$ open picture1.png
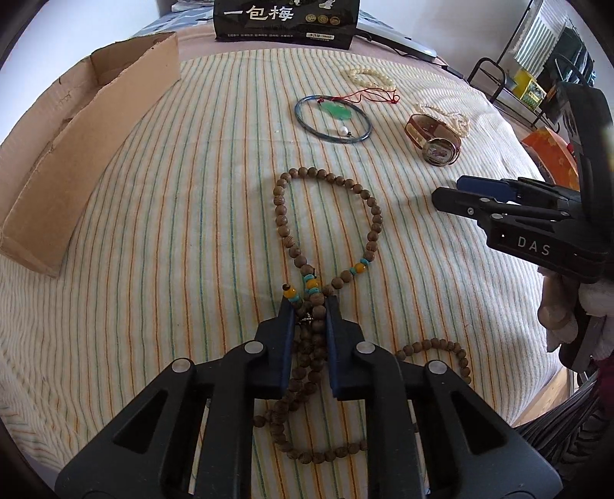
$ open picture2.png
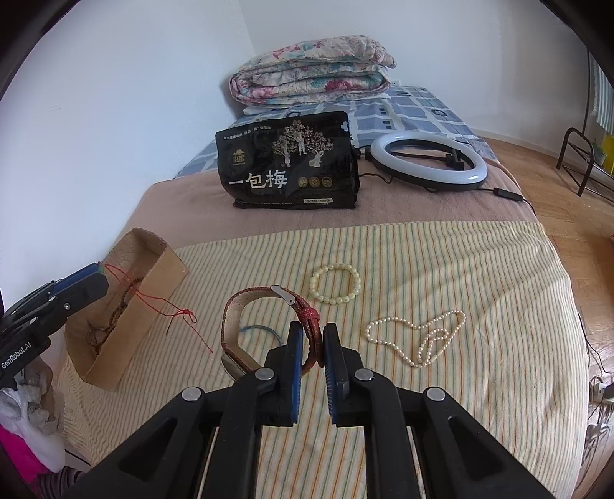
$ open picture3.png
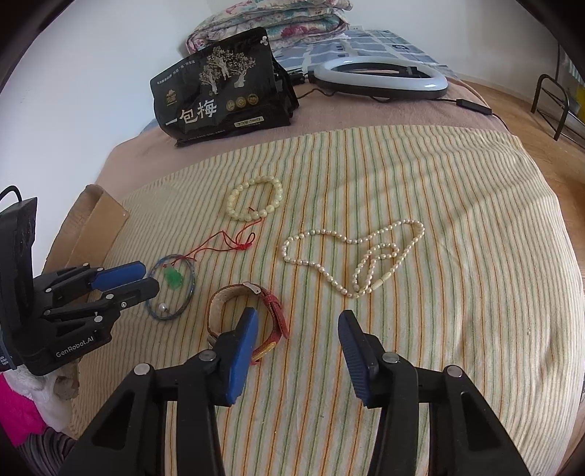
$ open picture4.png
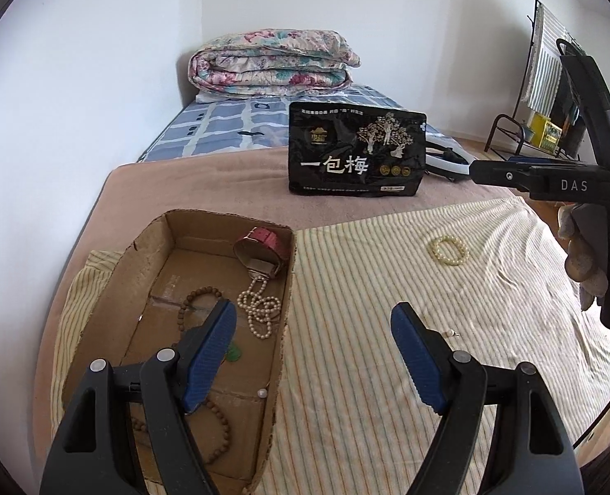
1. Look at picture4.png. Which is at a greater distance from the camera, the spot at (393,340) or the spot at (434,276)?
spot at (434,276)
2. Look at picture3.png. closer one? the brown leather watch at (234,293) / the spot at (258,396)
spot at (258,396)
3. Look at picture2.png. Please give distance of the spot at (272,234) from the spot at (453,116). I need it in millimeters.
856
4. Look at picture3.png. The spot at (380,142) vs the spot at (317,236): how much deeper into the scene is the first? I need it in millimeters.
41
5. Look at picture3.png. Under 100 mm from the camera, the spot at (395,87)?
No
